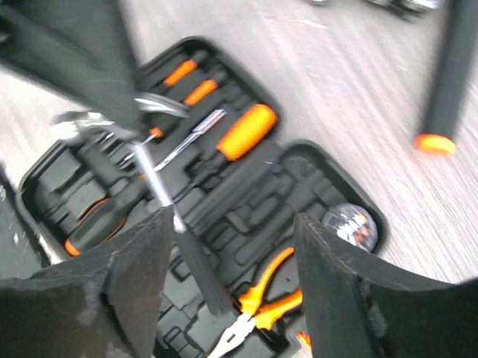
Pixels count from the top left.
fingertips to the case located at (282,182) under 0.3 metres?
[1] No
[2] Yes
2

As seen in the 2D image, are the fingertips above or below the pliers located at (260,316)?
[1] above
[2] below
1

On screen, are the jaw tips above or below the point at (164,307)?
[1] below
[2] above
2

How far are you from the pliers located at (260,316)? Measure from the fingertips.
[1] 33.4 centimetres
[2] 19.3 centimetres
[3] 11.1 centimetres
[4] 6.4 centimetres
2

